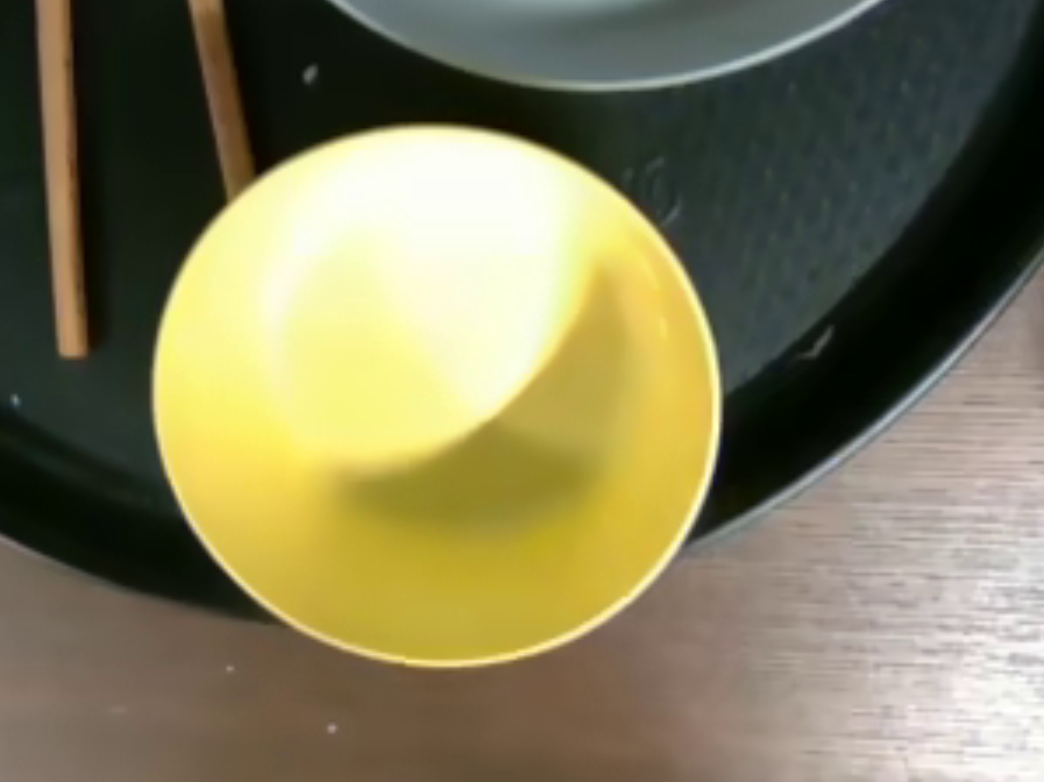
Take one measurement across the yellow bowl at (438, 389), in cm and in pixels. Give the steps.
Real span ≈ 11.8 cm
Edges: (151, 396), (717, 396)
Span in the image = 717 − 151 = 566 px
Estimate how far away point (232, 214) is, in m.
0.23
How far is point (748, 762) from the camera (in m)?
0.32
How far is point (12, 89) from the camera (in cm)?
27.2
